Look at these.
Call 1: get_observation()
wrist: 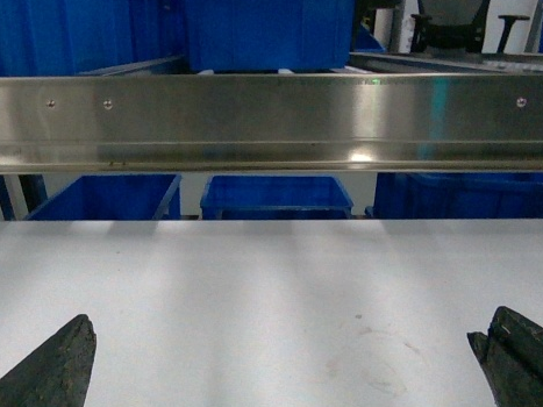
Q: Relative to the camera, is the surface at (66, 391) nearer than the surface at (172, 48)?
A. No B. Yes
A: B. Yes
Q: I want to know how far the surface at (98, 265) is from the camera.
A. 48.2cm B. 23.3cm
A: A. 48.2cm
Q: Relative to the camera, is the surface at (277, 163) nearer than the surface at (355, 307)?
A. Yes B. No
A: B. No
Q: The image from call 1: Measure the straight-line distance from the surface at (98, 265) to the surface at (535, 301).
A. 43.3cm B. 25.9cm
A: A. 43.3cm
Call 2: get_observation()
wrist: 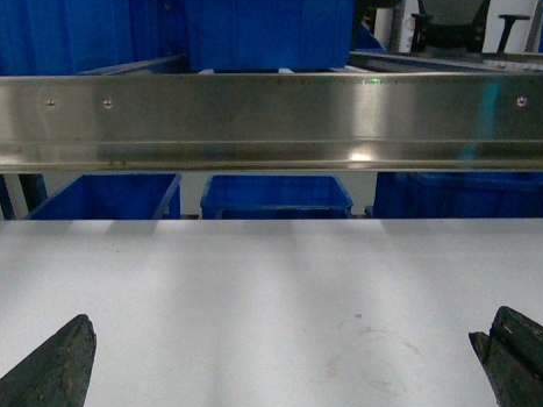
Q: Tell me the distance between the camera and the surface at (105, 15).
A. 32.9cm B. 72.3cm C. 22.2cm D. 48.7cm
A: B. 72.3cm
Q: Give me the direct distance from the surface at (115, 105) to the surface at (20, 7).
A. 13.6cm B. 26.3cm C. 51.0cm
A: A. 13.6cm
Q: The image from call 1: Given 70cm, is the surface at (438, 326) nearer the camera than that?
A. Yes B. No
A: A. Yes
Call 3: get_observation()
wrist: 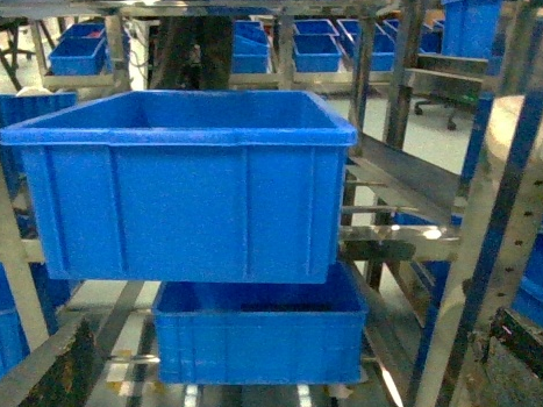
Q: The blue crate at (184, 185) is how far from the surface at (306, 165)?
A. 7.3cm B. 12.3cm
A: B. 12.3cm
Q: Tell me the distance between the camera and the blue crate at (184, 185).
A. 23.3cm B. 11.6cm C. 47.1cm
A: C. 47.1cm
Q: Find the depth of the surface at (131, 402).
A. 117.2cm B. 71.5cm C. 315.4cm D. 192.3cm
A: A. 117.2cm
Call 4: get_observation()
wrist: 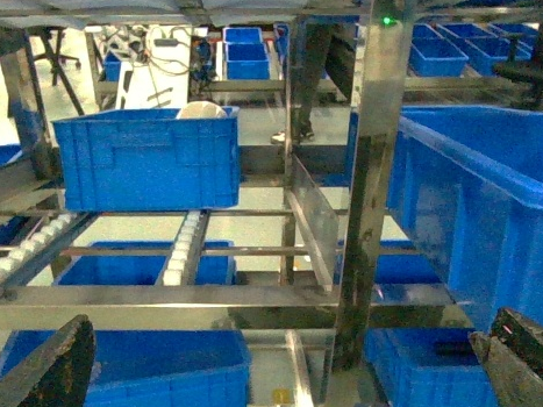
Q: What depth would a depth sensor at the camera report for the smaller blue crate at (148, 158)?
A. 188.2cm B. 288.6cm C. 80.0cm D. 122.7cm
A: C. 80.0cm
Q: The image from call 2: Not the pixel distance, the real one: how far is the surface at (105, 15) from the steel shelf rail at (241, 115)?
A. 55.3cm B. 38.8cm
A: B. 38.8cm
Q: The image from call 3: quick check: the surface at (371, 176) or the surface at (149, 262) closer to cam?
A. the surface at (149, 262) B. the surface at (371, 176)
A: A. the surface at (149, 262)
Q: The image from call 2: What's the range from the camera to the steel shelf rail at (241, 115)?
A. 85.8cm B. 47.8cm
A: B. 47.8cm
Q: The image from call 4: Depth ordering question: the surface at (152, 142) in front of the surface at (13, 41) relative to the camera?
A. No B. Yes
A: B. Yes
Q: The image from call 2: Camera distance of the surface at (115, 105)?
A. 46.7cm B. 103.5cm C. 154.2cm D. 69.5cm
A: A. 46.7cm
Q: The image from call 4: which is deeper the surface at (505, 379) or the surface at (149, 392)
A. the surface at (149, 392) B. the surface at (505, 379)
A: A. the surface at (149, 392)
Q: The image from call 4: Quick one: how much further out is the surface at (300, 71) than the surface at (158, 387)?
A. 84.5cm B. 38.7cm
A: B. 38.7cm
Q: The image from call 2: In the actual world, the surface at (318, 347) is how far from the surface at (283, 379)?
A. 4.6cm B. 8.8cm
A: A. 4.6cm
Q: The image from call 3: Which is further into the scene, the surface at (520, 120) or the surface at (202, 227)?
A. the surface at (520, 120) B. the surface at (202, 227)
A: A. the surface at (520, 120)
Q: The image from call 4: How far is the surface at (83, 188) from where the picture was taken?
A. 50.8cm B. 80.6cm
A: B. 80.6cm
